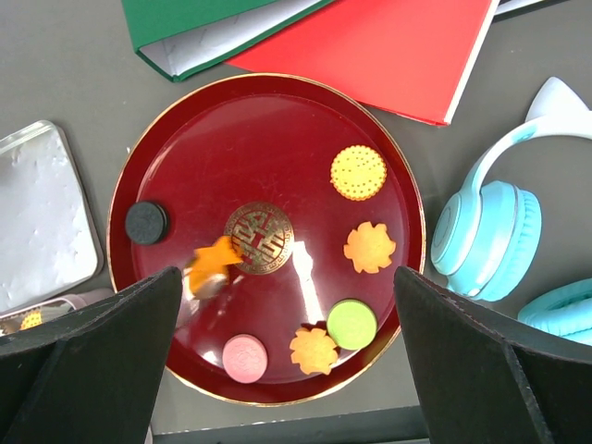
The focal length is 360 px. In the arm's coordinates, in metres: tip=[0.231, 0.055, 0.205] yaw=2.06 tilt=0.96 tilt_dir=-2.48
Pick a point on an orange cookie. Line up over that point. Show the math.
Orange cookie: at (368, 247)
Where the gripper would land: (336, 261)
Gap right in the image ≈ 0.029 m
Gap up in the image ≈ 0.013 m
Image right, in the arm's axes = (cos(yaw), sin(yaw)) = (cos(2.06), sin(2.06)) = (-0.470, 0.883)
Image up, in the arm's axes = (-sin(yaw), cos(yaw)) = (-0.883, -0.470)
Move = gap right × image right + gap up × image up = 0.029 × (-0.470, 0.883) + 0.013 × (-0.883, -0.470) = (-0.025, 0.019) m
Target = tip + move = (0.231, 0.055) + (-0.025, 0.019) = (0.206, 0.074) m
Distance to move = √((-0.025)² + 0.019²) = 0.031 m
Already lined up (within 0.02 m)? 0.031 ≥ 0.02, so no
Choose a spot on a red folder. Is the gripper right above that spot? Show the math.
Red folder: at (401, 55)
Where the gripper would land: (336, 261)
Gap right in the image ≈ 0.057 m
Gap up in the image ≈ 0.173 m
Image right, in the arm's axes = (cos(yaw), sin(yaw)) = (cos(2.06), sin(2.06)) = (-0.470, 0.883)
Image up, in the arm's axes = (-sin(yaw), cos(yaw)) = (-0.883, -0.470)
Move = gap right × image right + gap up × image up = 0.057 × (-0.470, 0.883) + 0.173 × (-0.883, -0.470) = (-0.180, -0.031) m
Target = tip + move = (0.231, 0.055) + (-0.180, -0.031) = (0.051, 0.024) m
Distance to move = √((-0.180)² + (-0.031)²) = 0.183 m
Lined up (within 0.02 m)? 0.183 ≥ 0.02, so no
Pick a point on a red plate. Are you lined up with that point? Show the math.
Red plate: at (253, 141)
Where the gripper would land: (336, 261)
Gap right in the image ≈ -0.080 m
Gap up in the image ≈ 0.115 m
Image right, in the arm's axes = (cos(yaw), sin(yaw)) = (cos(2.06), sin(2.06)) = (-0.470, 0.883)
Image up, in the arm's axes = (-sin(yaw), cos(yaw)) = (-0.883, -0.470)
Move = gap right × image right + gap up × image up = -0.080 × (-0.470, 0.883) + 0.115 × (-0.883, -0.470) = (-0.064, -0.125) m
Target = tip + move = (0.231, 0.055) + (-0.064, -0.125) = (0.167, -0.070) m
Distance to move = √((-0.064)² + (-0.125)²) = 0.140 m
Lined up (within 0.02 m)? 0.140 ≥ 0.02, so no
